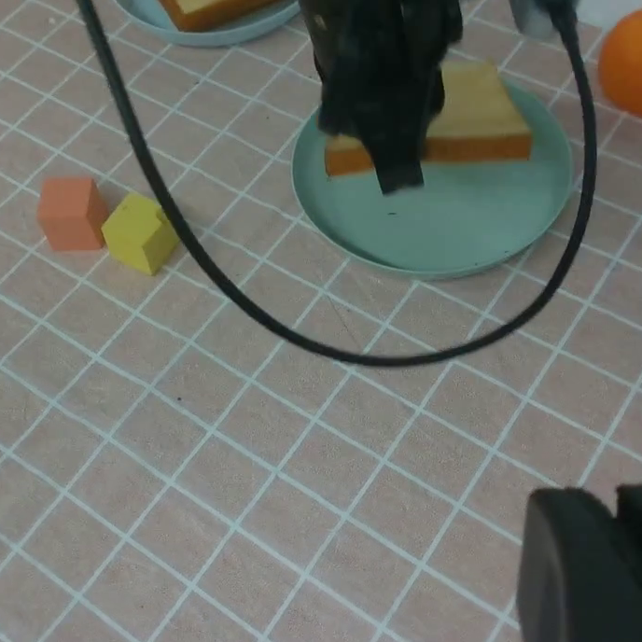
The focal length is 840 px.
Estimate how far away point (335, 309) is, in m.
0.546
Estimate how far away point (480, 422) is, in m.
0.497
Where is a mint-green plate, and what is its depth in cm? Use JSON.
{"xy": [440, 230], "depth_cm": 56.6}
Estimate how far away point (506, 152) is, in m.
0.512
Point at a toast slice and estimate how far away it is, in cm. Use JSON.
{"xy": [478, 132], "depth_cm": 50.5}
